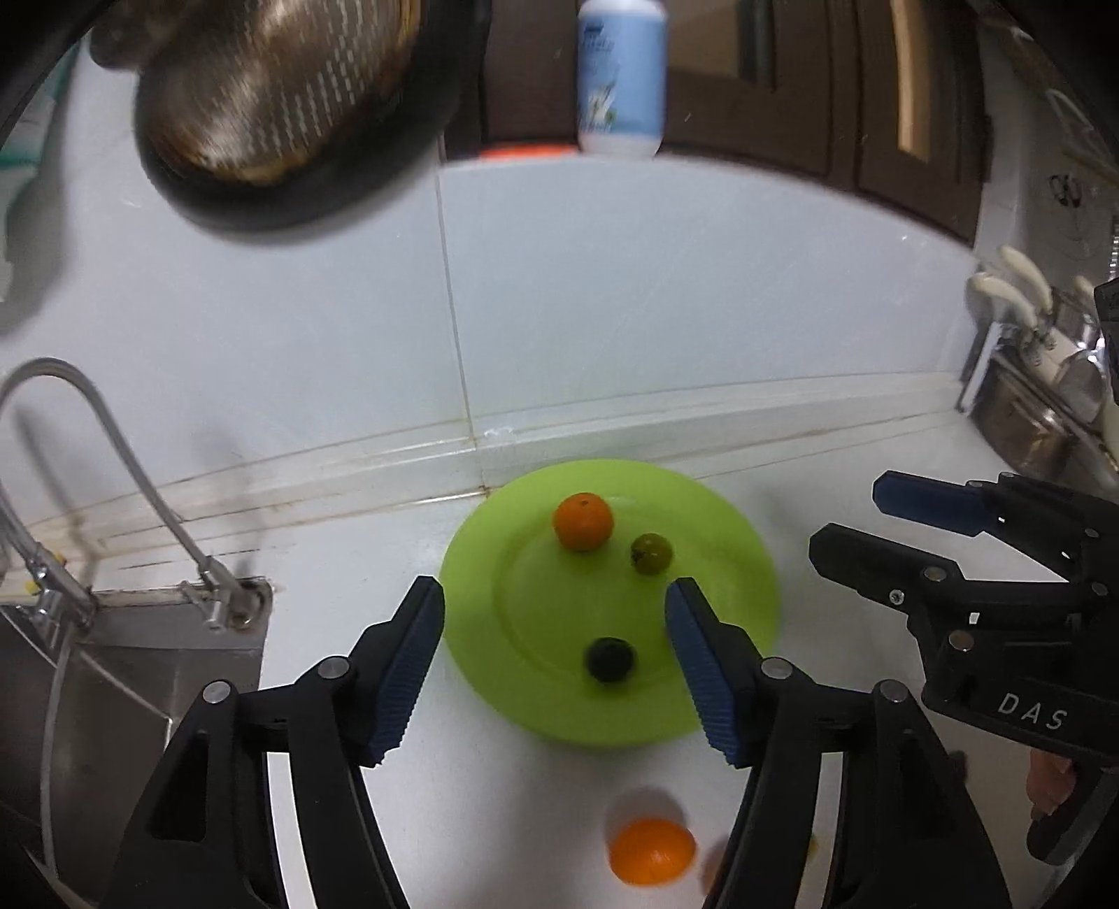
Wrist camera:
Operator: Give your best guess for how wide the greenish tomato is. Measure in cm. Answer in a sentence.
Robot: I'd estimate 2.9 centimeters.
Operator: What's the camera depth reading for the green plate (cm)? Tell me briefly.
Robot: Estimated at 25.3 centimeters.
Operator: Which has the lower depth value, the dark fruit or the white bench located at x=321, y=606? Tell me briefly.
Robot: The dark fruit, by the look of it.
